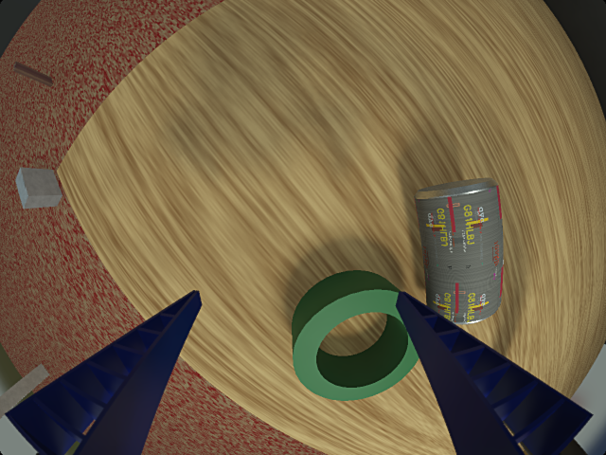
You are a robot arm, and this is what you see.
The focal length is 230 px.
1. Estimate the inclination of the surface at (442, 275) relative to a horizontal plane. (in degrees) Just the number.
69
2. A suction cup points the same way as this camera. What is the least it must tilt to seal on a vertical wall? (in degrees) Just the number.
83
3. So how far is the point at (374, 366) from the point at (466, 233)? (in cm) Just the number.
14.1
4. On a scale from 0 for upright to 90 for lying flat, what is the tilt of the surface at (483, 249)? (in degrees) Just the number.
75
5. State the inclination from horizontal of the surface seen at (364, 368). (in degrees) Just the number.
90
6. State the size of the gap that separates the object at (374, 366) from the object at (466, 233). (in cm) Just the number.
1.3
